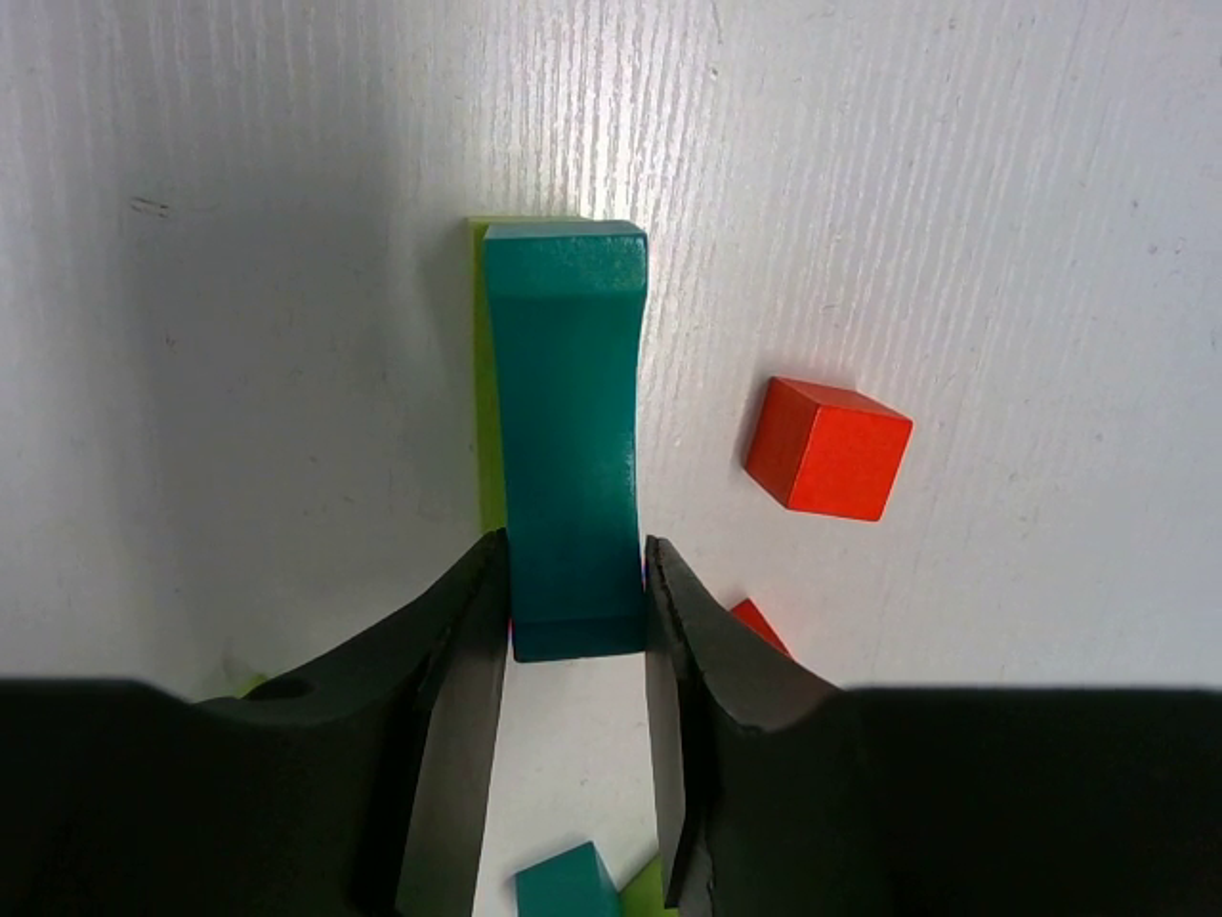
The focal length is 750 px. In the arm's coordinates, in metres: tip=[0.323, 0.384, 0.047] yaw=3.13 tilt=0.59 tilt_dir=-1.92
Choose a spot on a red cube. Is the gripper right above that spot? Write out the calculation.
Red cube: pixel (825, 453)
Spot straight below the gripper: (579, 553)
Offset right in the image ≈ 0.057 m
Offset up in the image ≈ 0.015 m
Image right, in the arm's axes = (cos(yaw), sin(yaw)) = (cos(3.13), sin(3.13)) = (-1.000, 0.012)
Image up, in the arm's axes = (-sin(yaw), cos(yaw)) = (-0.012, -1.000)
Move = offset right * image right + offset up * image up = 0.057 * (-1.000, 0.012) + 0.015 * (-0.012, -1.000) = (-0.057, -0.014) m
New position = tip + move = (0.323, 0.384) + (-0.057, -0.014) = (0.266, 0.370) m
Distance to move = sqrt((-0.057)^2 + (-0.014)^2) = 0.059 m
Lined up (within 0.02 m)? 0.059 >= 0.02, so no
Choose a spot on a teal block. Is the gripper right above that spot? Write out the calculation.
Teal block: pixel (566, 281)
Spot straight below the gripper: (579, 553)
Offset right in the image ≈ -0.005 m
Offset up in the image ≈ 0.054 m
Image right, in the arm's axes = (cos(yaw), sin(yaw)) = (cos(3.13), sin(3.13)) = (-1.000, 0.012)
Image up, in the arm's axes = (-sin(yaw), cos(yaw)) = (-0.012, -1.000)
Move = offset right * image right + offset up * image up = -0.005 * (-1.000, 0.012) + 0.054 * (-0.012, -1.000) = (0.004, -0.054) m
New position = tip + move = (0.323, 0.384) + (0.004, -0.054) = (0.327, 0.330) m
Distance to move = sqrt(0.004^2 + (-0.054)^2) = 0.054 m
Lined up (within 0.02 m)? 0.054 >= 0.02, so no
